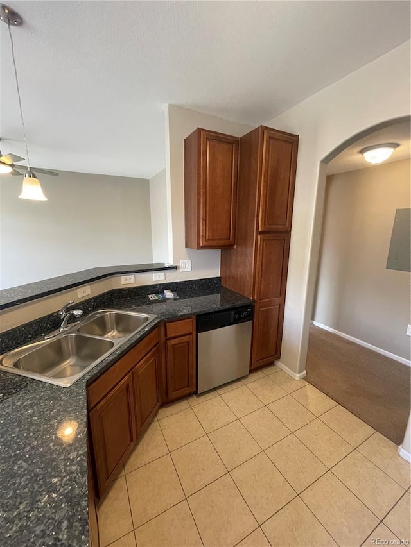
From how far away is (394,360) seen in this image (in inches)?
108

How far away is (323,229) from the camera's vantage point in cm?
352

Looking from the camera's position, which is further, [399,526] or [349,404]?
[349,404]

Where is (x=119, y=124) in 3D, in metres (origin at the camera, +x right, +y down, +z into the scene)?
(-0.94, -1.64, 2.38)

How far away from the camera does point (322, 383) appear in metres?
2.28

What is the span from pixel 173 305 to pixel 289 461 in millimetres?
1432

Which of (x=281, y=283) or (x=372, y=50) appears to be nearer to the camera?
(x=372, y=50)

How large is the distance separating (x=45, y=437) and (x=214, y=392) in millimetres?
1621

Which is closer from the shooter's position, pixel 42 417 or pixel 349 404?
pixel 42 417

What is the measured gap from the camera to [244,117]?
7.40 feet

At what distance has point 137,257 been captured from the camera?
16.3ft

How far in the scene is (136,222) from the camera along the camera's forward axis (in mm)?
4742

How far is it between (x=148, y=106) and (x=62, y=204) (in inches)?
116

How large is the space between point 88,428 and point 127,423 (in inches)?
15.9

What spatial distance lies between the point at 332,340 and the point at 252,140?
115 inches

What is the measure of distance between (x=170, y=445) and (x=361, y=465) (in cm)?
134

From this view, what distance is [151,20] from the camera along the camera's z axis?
1198 millimetres

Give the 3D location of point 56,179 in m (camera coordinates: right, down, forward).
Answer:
(-2.73, -1.73, 3.97)

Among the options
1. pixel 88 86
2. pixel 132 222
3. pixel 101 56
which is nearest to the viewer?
pixel 101 56

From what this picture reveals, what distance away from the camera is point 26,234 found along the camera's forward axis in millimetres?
3873

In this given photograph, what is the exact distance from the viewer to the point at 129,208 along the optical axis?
4633 millimetres

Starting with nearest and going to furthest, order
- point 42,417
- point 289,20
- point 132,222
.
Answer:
point 42,417 → point 289,20 → point 132,222

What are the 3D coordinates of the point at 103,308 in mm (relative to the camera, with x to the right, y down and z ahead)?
(-880, 305, 1879)
